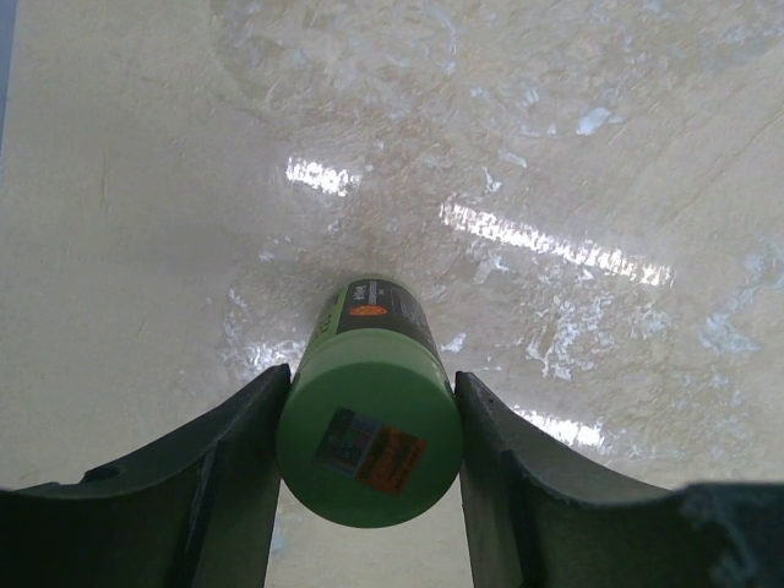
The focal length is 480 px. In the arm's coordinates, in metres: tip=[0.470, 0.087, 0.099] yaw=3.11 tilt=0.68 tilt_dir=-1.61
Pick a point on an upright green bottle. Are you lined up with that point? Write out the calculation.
Upright green bottle: pixel (369, 429)
Spot straight below the gripper: (373, 376)
Gap right in the picture ≈ 0.000 m
Gap up in the picture ≈ -0.004 m
Picture right, in the arm's axes = (cos(yaw), sin(yaw)) = (cos(3.11), sin(3.11)) = (-1.000, 0.032)
Picture up, in the arm's axes = (-sin(yaw), cos(yaw)) = (-0.032, -1.000)
Move = gap right × picture right + gap up × picture up = 0.000 × (-1.000, 0.032) + (-0.004) × (-0.032, -1.000) = (0.000, 0.004) m
Goal = tip + move = (0.470, 0.087) + (0.000, 0.004) = (0.470, 0.091) m
Length of the move = √(0.000² + 0.004²) = 0.004 m
Lined up (within 0.02 m)? 0.004 < 0.02, so yes
